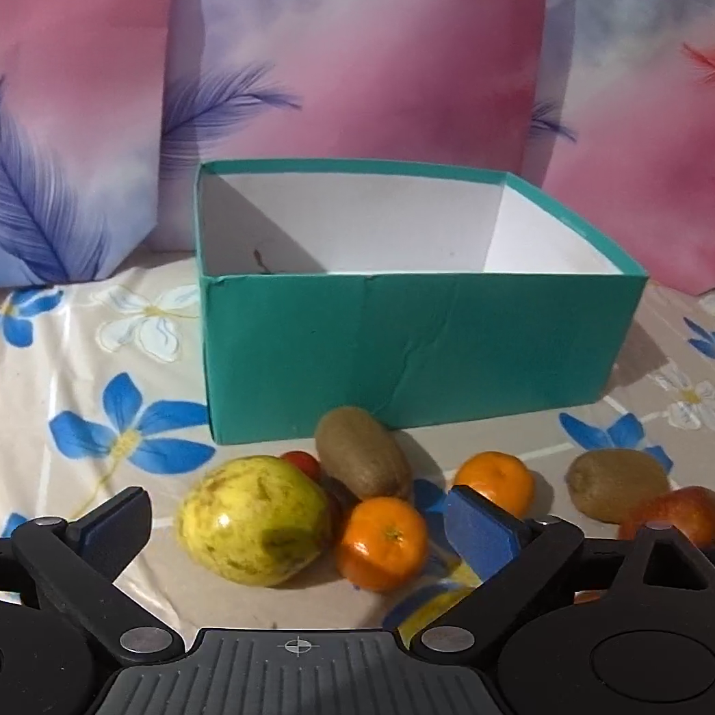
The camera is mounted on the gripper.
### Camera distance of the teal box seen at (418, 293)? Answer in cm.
24.3cm.

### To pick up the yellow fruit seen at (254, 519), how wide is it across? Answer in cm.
5.7cm.

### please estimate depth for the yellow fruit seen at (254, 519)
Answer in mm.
196mm.

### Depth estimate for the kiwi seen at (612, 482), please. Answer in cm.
23.8cm.

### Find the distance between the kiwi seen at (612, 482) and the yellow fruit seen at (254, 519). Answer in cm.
19.5cm.

